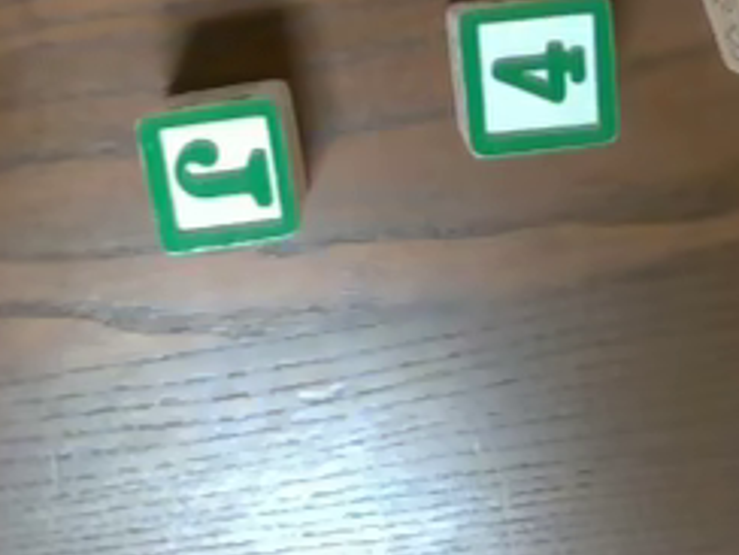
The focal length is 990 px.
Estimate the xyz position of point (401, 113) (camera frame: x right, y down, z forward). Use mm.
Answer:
(7, -38, 228)

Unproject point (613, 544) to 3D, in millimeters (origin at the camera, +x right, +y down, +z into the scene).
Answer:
(63, 69, 263)

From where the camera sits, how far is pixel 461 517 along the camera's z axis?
0.855 feet

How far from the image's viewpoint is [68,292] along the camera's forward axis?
243 millimetres

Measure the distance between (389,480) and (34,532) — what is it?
0.097 meters

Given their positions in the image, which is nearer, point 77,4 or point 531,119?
point 531,119

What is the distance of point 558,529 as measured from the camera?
0.859 ft

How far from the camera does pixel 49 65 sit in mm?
225

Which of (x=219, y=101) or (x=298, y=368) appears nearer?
(x=219, y=101)

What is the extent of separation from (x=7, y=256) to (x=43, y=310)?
16mm

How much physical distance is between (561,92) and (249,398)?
111 millimetres

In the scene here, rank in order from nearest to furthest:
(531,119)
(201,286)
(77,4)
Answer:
(531,119) < (77,4) < (201,286)

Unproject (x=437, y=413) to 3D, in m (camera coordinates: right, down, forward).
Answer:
(0.017, 0.034, 0.252)

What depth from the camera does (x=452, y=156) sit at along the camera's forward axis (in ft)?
0.759

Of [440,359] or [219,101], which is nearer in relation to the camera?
[219,101]

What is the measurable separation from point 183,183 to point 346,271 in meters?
0.053

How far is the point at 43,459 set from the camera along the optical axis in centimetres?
25.7

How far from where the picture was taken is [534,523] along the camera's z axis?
0.857 ft

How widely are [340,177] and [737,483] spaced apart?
0.128 m

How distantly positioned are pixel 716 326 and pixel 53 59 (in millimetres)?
171

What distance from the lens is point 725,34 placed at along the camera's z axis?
0.703 feet

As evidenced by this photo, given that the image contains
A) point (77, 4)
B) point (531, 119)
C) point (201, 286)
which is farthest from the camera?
point (201, 286)

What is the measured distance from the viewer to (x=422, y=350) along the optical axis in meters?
0.247
